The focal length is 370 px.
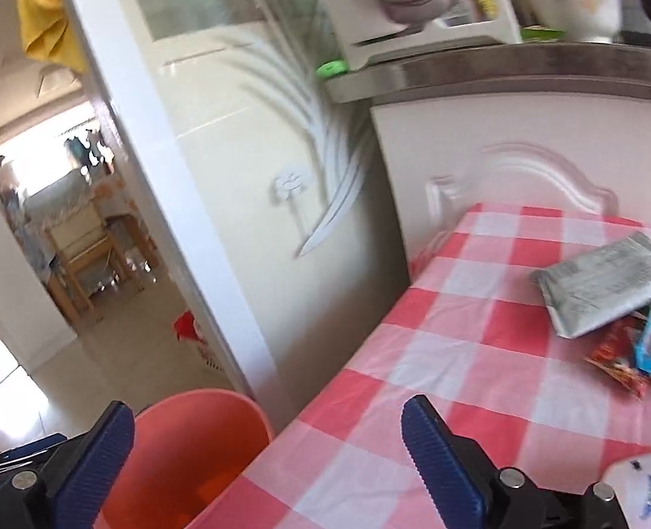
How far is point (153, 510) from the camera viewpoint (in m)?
0.346

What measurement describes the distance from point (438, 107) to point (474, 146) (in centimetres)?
6.7

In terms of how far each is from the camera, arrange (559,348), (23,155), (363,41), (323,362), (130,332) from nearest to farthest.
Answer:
(559,348), (363,41), (323,362), (130,332), (23,155)

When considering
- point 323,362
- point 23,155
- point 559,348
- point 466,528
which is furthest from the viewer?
point 23,155

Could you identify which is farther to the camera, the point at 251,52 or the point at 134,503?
the point at 251,52

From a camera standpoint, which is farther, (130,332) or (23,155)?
(23,155)

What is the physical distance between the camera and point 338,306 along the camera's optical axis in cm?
63.5

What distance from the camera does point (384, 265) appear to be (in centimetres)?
71.7

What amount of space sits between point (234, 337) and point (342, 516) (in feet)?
0.969

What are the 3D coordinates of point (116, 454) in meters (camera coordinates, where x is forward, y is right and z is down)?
(0.081, -0.058, 0.054)

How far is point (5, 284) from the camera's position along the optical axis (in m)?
1.493

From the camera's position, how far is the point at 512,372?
225 millimetres

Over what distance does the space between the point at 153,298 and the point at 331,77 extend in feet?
6.229

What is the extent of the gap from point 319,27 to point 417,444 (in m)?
0.612

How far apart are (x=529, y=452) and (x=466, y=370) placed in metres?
0.081

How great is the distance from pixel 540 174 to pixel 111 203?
7.939 ft

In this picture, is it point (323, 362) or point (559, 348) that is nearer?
point (559, 348)

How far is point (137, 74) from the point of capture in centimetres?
30.5

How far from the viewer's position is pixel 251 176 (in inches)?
18.66

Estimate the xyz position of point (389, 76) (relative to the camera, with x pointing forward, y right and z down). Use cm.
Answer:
(42.6, 9.0, -24.4)

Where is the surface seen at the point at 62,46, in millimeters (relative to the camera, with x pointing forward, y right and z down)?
(325, -326, -307)

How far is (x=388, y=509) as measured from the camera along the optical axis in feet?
0.557

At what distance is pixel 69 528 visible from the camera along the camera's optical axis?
0.051 metres
